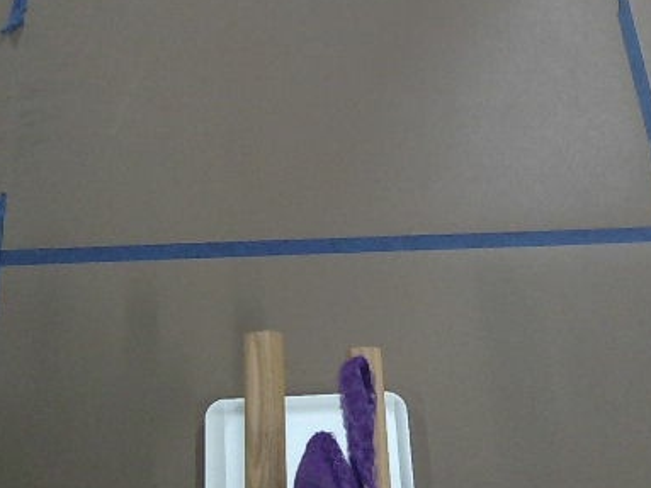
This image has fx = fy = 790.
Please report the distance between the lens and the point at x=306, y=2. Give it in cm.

52.9

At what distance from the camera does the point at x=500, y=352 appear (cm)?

44.1

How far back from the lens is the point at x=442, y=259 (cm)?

46.1

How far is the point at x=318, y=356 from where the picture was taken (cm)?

43.7

